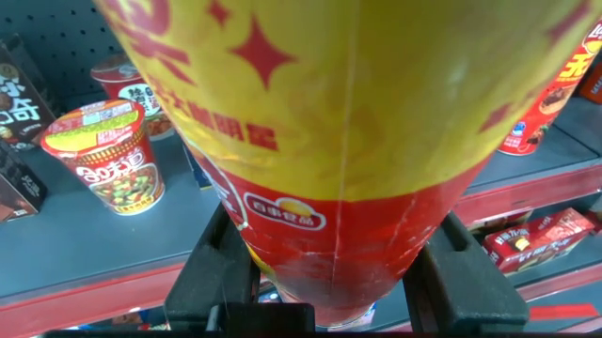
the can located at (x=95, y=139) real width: 0.09 meters
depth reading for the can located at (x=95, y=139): 0.28 meters
